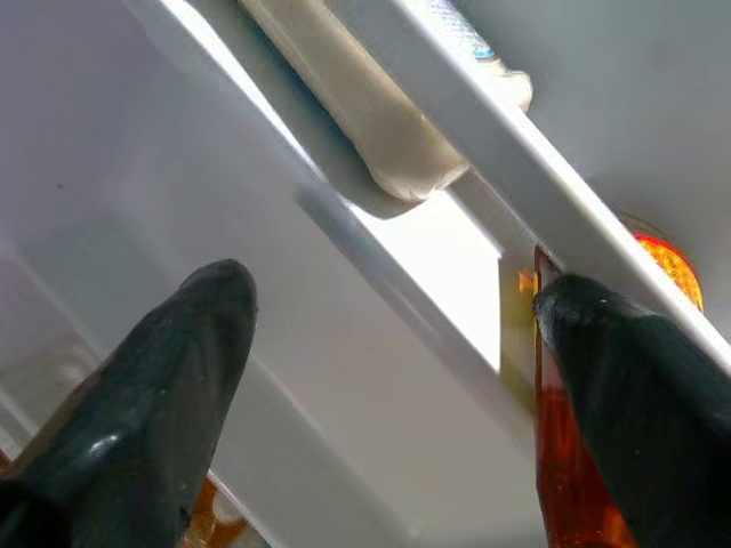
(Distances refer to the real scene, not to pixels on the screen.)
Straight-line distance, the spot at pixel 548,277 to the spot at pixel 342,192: 2.3 inches.
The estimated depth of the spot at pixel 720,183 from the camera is 5.4 inches.
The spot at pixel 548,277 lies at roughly 3.9 inches from the camera.
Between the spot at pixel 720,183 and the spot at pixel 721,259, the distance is 1.0 inches.
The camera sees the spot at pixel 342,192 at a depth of 5.0 inches.
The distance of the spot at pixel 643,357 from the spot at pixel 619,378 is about 0.3 inches.
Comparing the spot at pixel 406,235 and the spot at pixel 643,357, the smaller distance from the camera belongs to the spot at pixel 643,357.
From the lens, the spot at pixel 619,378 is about 2.8 inches away.
